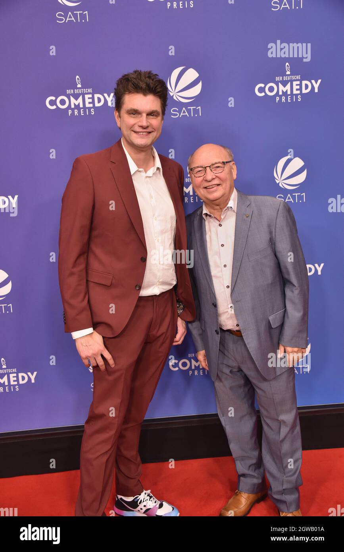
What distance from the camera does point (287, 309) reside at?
2227 millimetres

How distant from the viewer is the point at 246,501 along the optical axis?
98.5 inches

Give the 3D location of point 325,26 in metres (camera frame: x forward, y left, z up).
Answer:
(2.68, -0.96, 1.56)

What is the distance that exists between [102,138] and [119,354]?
1.38 metres

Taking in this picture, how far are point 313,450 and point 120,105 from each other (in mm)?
2616

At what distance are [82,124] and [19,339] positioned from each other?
4.83ft

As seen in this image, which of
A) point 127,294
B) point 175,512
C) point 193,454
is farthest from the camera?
point 193,454

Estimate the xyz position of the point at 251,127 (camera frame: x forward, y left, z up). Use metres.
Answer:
(2.76, -0.51, 0.96)

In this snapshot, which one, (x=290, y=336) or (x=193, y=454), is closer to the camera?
(x=290, y=336)

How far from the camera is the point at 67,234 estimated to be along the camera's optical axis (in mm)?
2027

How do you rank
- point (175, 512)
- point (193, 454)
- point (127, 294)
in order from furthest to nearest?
point (193, 454) → point (175, 512) → point (127, 294)

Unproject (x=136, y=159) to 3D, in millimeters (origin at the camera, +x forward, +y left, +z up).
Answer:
(2156, 180, 585)

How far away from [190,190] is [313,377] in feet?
5.29

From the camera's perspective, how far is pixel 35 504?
2648mm

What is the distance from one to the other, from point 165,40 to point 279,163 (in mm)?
1036

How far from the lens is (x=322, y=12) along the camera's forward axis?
8.73 feet

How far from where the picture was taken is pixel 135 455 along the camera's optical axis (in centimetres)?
252

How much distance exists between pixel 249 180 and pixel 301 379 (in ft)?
4.83

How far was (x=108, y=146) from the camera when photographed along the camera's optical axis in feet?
8.91

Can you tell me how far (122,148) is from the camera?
214 centimetres

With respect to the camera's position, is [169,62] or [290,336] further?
[169,62]

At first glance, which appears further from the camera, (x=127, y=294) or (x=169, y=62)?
(x=169, y=62)
